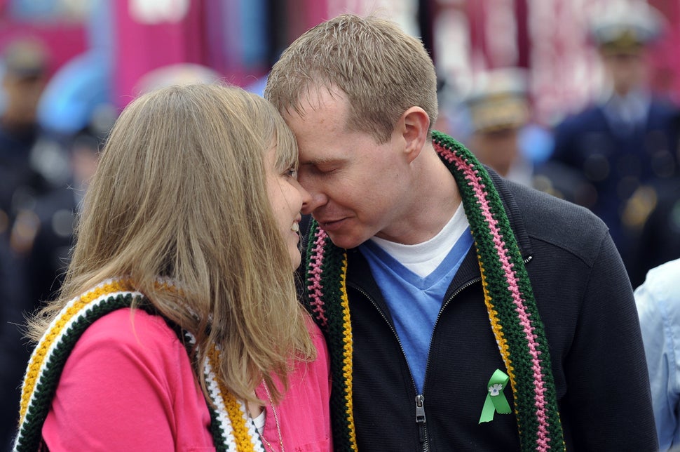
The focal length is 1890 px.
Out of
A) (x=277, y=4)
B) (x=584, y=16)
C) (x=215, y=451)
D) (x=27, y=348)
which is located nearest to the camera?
(x=215, y=451)

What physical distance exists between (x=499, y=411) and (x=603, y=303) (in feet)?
1.31

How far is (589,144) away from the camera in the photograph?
13.4 metres

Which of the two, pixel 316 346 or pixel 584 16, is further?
pixel 584 16

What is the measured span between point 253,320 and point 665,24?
16.4 metres

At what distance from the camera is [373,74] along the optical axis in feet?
16.7

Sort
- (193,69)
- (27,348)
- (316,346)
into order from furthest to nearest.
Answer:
1. (193,69)
2. (27,348)
3. (316,346)

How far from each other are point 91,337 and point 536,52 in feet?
54.0

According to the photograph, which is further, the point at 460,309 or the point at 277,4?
the point at 277,4

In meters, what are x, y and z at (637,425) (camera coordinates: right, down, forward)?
(0.79, 0.53, 5.02)

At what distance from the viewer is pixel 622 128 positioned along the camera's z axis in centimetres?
1365

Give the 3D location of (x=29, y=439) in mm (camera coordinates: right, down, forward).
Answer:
(-679, 465, 4117)

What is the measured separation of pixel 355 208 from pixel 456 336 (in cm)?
44

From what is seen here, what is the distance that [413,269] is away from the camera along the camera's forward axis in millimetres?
5309

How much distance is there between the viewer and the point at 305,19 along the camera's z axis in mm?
16125

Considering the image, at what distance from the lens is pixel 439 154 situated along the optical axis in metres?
5.62

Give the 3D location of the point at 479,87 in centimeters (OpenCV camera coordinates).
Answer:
(91, -91, 1237)

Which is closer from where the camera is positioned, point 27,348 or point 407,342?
point 407,342

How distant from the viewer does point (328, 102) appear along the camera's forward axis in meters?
5.00

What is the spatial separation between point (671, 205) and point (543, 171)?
0.80 meters

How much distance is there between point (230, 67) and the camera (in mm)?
15789

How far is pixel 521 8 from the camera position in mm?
19625

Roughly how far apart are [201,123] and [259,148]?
194 millimetres
